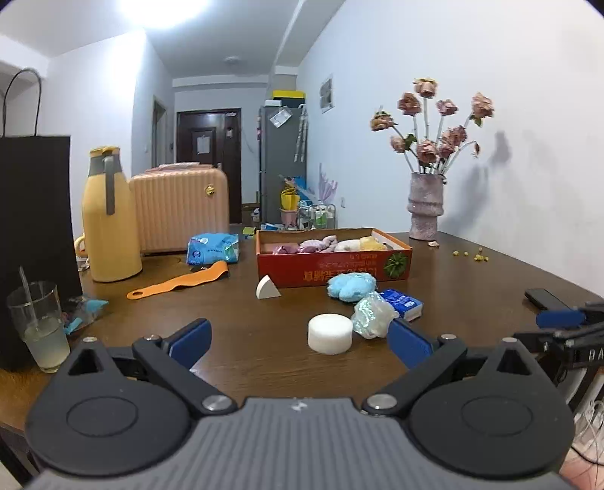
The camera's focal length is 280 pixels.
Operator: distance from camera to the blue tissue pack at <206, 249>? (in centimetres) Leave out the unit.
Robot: 67.6
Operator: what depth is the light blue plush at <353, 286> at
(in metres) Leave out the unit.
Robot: 0.483
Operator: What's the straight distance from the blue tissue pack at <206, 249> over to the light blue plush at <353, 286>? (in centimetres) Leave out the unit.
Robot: 38.4
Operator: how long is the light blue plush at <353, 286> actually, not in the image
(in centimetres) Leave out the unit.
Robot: 8.6
